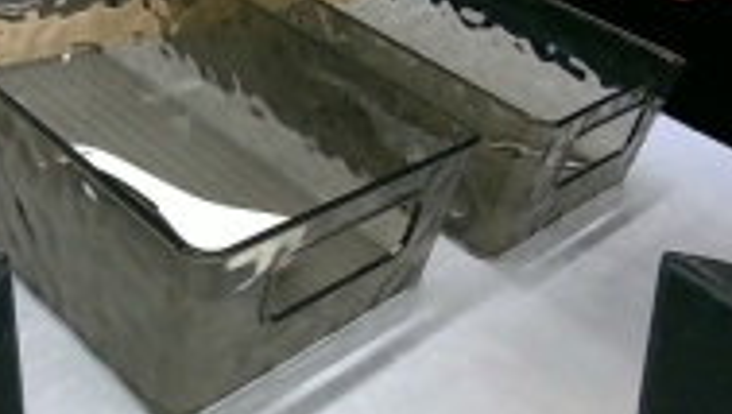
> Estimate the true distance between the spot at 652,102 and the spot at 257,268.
28.7 centimeters
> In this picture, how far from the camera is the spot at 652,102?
46.6 centimeters
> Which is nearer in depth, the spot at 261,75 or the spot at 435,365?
the spot at 435,365
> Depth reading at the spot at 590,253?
43.8 centimeters
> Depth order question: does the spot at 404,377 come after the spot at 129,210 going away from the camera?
yes
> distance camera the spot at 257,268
25.9 centimeters
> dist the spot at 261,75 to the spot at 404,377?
16.8 centimeters
